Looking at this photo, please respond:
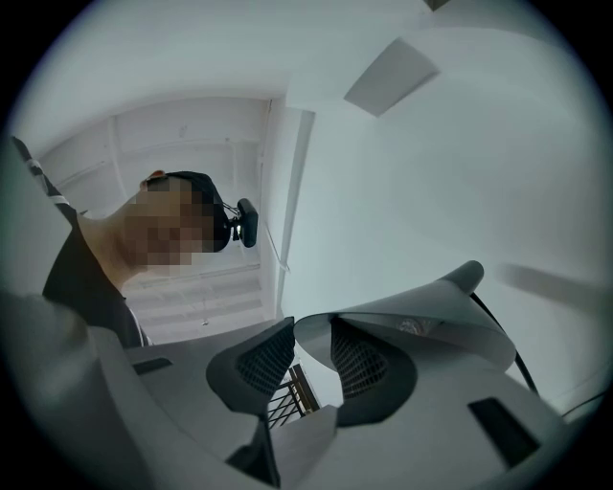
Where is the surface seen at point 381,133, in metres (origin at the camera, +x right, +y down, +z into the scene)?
(0.207, -0.326, 0.336)

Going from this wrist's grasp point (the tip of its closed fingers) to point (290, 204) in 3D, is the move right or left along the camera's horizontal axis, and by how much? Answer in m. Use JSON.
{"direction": "left", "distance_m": 0.127}

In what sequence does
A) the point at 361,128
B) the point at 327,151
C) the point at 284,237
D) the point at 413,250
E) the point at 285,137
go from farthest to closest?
the point at 284,237 > the point at 285,137 > the point at 327,151 > the point at 361,128 > the point at 413,250

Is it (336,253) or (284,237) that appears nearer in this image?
(336,253)

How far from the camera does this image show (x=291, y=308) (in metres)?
1.44

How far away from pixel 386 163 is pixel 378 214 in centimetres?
15.2

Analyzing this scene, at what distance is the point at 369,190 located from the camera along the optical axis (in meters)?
0.43

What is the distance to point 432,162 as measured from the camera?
9.48 inches

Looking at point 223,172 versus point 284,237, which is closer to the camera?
point 284,237

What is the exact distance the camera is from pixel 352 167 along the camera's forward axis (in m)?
0.47

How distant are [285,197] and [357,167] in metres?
0.62

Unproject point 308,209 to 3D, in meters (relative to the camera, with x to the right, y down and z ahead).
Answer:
(-0.008, -0.208, 0.816)

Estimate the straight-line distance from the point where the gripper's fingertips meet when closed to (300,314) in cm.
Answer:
124.2

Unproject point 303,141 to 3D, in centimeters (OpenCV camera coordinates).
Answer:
(-4.0, -58.4, 70.9)

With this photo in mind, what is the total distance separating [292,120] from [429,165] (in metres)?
0.83

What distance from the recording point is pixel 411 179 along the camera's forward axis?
298mm

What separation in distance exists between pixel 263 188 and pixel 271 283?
1.32 m

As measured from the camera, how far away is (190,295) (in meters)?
2.74

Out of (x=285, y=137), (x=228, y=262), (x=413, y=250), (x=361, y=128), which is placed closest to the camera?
(x=413, y=250)

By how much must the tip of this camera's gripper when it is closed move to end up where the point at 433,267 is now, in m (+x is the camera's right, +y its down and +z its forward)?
(0.295, -0.001, 0.172)

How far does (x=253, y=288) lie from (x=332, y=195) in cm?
367.2

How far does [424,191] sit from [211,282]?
366.0 cm

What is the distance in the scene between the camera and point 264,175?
149.3 cm

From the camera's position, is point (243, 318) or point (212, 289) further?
point (243, 318)

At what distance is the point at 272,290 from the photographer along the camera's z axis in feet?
6.73

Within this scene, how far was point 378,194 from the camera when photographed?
1.301 ft

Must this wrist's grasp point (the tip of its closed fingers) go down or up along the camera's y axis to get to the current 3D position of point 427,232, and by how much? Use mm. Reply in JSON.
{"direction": "up", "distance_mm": 84}
